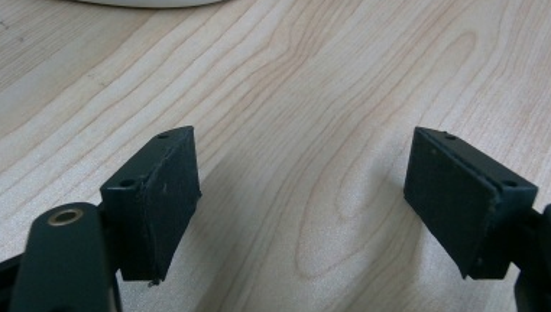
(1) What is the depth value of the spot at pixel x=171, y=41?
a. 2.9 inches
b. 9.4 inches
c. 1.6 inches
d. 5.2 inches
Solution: d.
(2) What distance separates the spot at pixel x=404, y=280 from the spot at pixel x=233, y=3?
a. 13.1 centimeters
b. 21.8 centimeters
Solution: a.
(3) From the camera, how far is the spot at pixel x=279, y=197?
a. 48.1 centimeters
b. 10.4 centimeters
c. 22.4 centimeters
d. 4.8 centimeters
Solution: b.
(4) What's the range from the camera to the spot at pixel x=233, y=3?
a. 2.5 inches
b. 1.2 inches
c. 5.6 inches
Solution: c.
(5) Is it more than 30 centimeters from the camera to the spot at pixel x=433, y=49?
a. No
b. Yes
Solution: a.
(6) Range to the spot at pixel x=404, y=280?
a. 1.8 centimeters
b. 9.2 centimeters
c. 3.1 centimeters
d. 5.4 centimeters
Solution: b.
